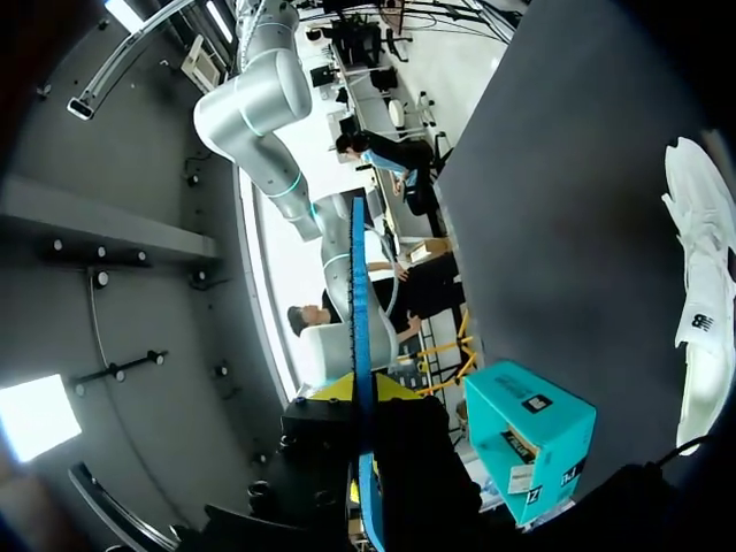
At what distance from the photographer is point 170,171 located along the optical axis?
7.176 ft

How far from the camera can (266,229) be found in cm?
323.9

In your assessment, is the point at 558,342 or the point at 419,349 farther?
the point at 419,349

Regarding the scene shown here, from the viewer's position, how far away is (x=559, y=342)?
1.245ft

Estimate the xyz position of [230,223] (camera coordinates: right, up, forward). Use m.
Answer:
(-1.867, 0.805, 2.916)

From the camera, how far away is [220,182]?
113.74 inches

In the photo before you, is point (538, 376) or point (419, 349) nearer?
point (538, 376)

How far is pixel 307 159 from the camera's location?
3.203m

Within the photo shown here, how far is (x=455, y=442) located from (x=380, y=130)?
4.751m

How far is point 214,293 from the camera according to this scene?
2.894 meters

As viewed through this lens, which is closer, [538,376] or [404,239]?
[538,376]

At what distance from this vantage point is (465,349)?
2.178m

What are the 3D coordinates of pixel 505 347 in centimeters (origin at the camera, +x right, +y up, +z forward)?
(43.1, -20.3, 64.3)

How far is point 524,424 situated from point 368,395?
1.444ft

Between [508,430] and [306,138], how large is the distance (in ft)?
13.189

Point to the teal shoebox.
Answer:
[529, 443]

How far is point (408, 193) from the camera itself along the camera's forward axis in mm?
2173

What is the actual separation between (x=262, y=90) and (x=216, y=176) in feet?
11.848

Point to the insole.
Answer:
(358, 298)
